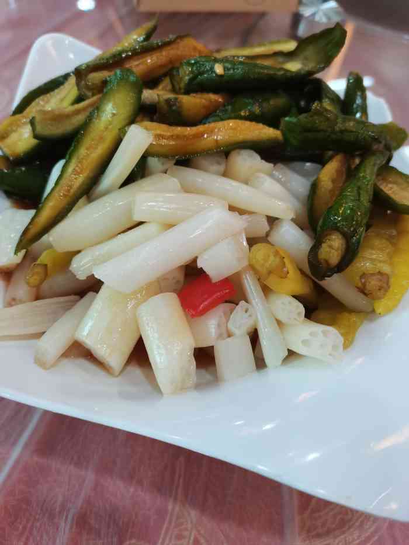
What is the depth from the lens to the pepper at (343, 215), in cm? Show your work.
Edges: (366, 154), (324, 279)
Actual size parallel to the image plane ≈ 7.7 cm
Apparent size = √((366 − 324)² + (279 − 154)²) = 132 px
Focal length ≈ 410 px
Depth = focal length × actual size ÷ apparent size = 410 × 7.7 ÷ 132 = 23.9 cm
